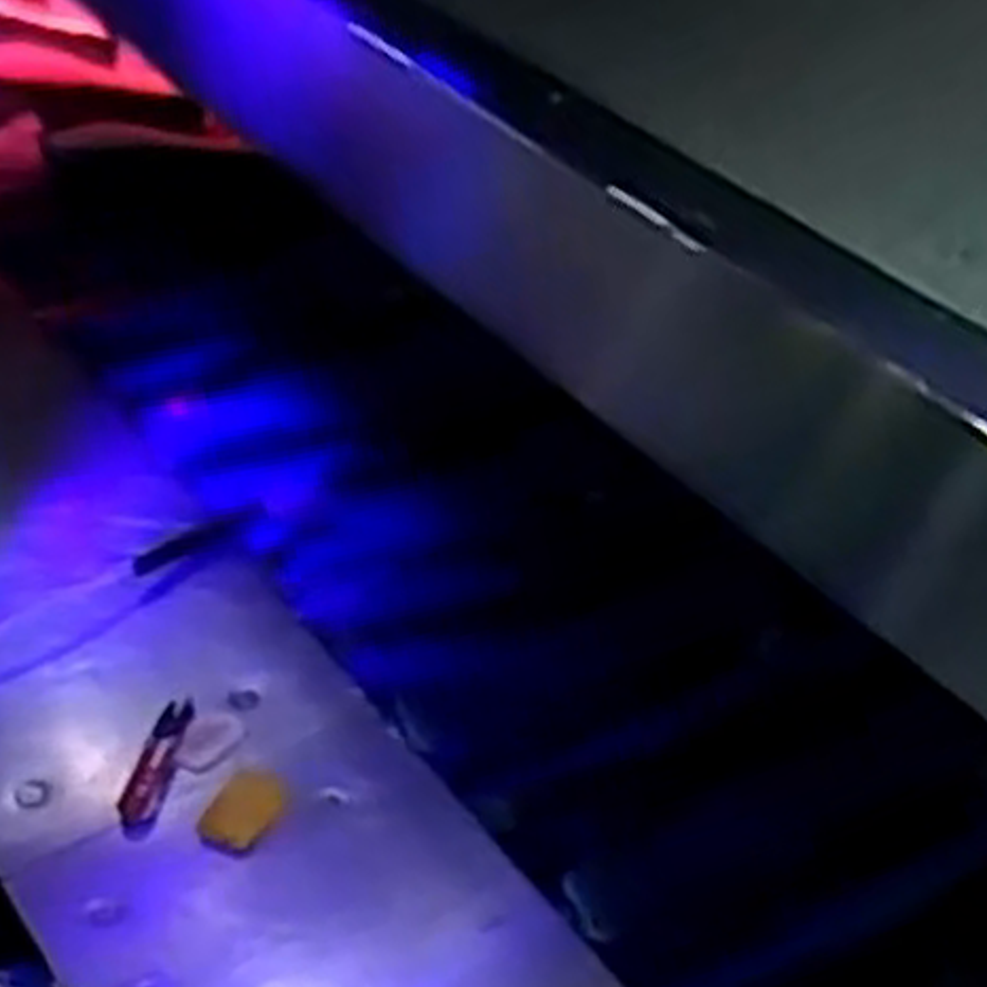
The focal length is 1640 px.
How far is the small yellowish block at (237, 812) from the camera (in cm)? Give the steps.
Opposite edges: (272, 772), (215, 850)
Physical size ≈ 5.6 cm
Size in the image = sqrt((272 - 215)^2 + (850 - 772)^2) = 97 px
Depth = focal length * physical size / size in the image = 1640 * 5.6 / 97 = 94.7 cm
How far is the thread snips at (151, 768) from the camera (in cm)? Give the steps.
Opposite edges: (187, 698), (126, 835)
Physical size ≈ 8.9 cm
Size in the image = sqrt((187 - 126)^2 + (835 - 698)^2) = 150 px
Depth = focal length * physical size / size in the image = 1640 * 8.9 / 150 = 97.3 cm
